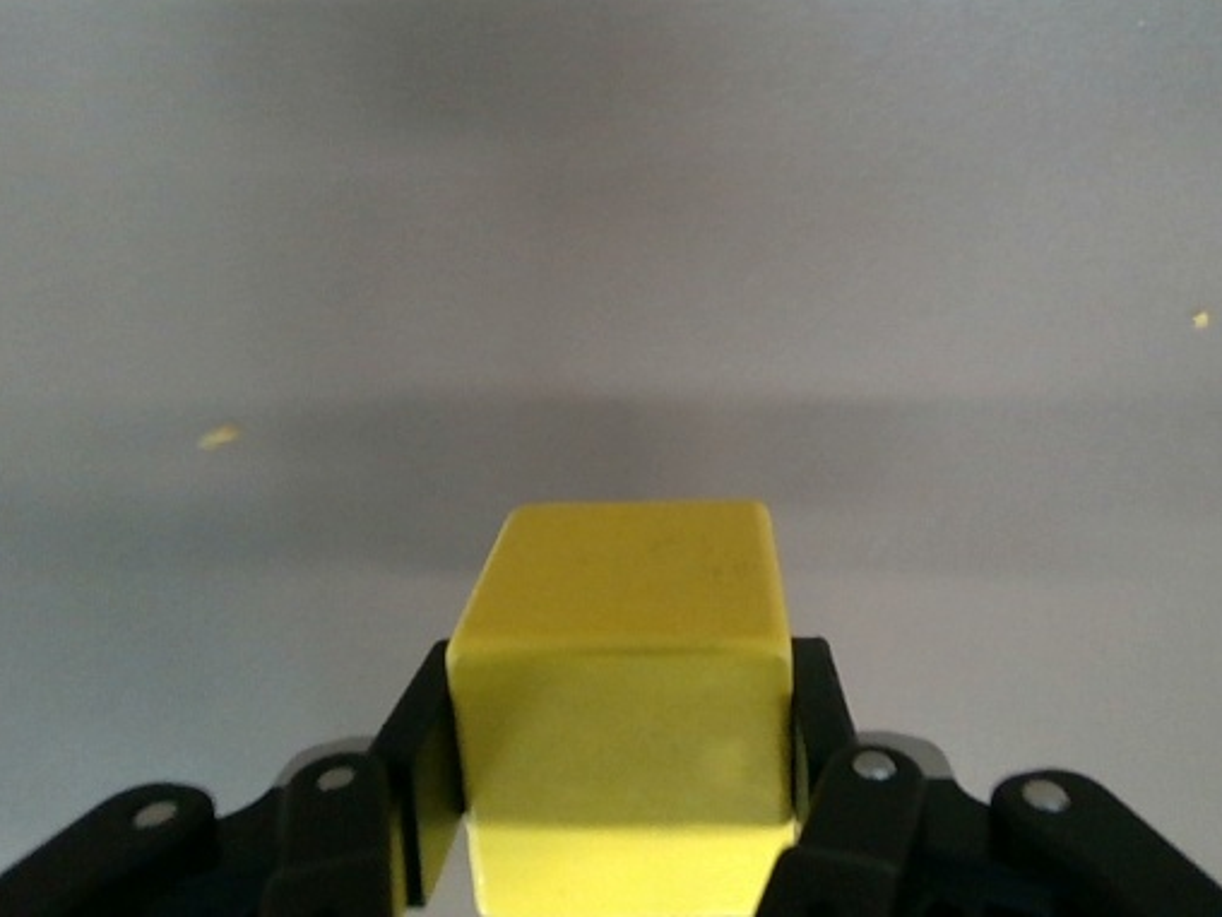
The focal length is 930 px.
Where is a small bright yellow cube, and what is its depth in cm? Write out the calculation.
Position in the image: (619, 687)
Opposite edges: (453, 708), (790, 708)
Size in pixels = 790 - 453 = 337 px
True size ≈ 4.8 cm
Distance = focal length · true size / size in pixels = 930 · 4.8 / 337 = 13.2 cm
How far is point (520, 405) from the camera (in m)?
0.237
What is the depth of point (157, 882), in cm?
9.8
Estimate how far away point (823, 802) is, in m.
0.107
